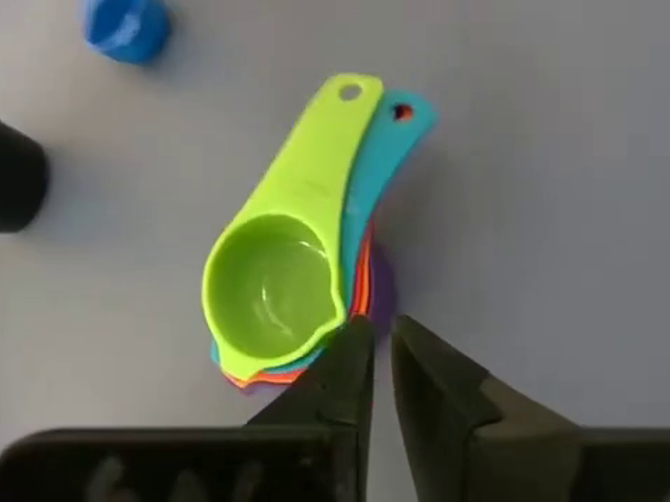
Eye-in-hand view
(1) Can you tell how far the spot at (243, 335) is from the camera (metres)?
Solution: It's roughly 0.195 m from the lens.
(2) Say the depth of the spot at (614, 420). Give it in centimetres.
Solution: 18.6 cm.
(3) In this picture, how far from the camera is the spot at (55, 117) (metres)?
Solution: Its depth is about 0.373 m.
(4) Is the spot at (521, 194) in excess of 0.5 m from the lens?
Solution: No.
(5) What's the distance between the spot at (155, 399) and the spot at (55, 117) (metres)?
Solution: Around 0.251 m, point to point.
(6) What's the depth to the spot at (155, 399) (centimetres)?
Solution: That's 28.6 cm.
